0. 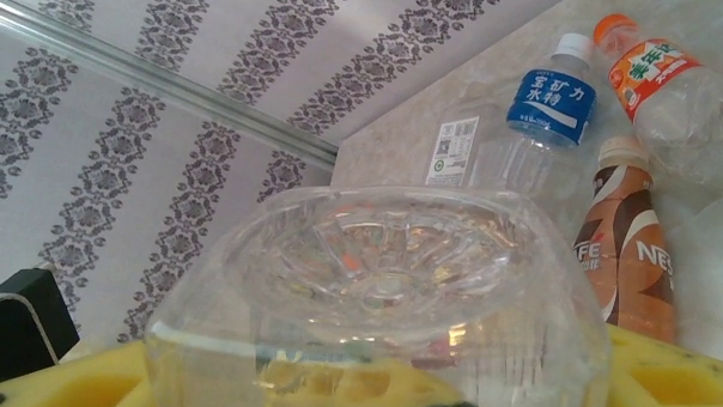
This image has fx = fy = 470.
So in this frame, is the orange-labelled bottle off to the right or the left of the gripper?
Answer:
Right.
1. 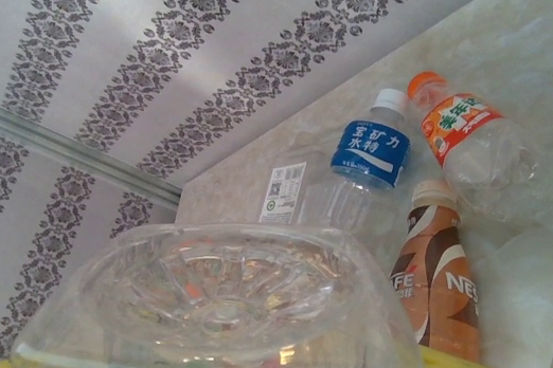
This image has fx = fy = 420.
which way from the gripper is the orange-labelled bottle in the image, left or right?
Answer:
Right.
